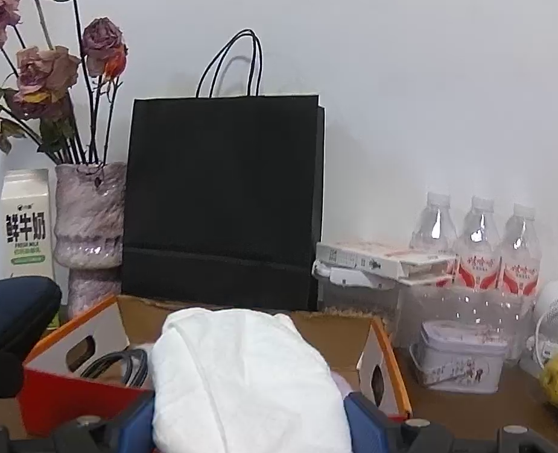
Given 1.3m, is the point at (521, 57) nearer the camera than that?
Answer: Yes
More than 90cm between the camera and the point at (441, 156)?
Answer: No
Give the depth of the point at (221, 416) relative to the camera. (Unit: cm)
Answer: 12.3
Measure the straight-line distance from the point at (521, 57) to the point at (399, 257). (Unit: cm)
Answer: 36.4
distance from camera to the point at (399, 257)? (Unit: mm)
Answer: 487
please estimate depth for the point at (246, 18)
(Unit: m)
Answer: 0.626
